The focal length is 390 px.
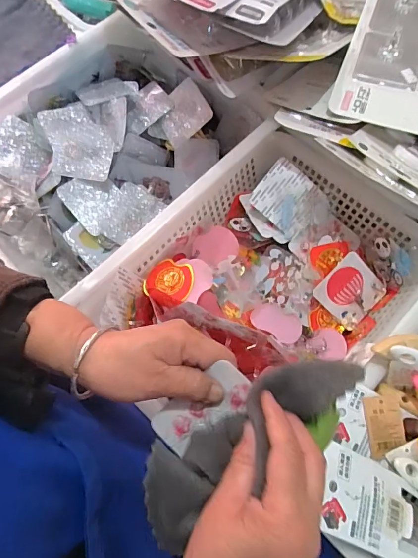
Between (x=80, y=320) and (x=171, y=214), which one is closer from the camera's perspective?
(x=80, y=320)

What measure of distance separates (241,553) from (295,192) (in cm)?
41.5

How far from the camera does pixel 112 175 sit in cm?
55.9

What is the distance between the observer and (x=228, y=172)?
1.631 feet

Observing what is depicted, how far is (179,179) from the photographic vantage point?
0.567m

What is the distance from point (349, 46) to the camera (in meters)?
0.493

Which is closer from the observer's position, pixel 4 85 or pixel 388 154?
pixel 388 154

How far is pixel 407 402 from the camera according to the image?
411 mm

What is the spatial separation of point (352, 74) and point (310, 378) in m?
0.403

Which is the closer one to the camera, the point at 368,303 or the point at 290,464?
the point at 290,464

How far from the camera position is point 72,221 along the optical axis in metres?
0.533

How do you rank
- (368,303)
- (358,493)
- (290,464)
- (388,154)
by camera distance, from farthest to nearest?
(368,303), (388,154), (358,493), (290,464)

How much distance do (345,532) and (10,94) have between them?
2.115ft

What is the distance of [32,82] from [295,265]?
0.441 m

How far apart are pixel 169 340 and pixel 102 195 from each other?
338 mm

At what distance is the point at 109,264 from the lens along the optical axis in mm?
446

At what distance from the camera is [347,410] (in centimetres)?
39.2

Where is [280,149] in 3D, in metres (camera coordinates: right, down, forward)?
(0.099, -0.179, 0.538)

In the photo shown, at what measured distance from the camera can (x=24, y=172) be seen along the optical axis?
1.764 ft

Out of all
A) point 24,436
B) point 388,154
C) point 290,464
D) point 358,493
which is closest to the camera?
point 290,464

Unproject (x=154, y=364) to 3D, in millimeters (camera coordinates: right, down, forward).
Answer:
(-37, 59, 267)

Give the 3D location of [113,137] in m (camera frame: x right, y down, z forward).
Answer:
(-0.134, -0.198, 0.542)

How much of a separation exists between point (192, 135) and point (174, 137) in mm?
30
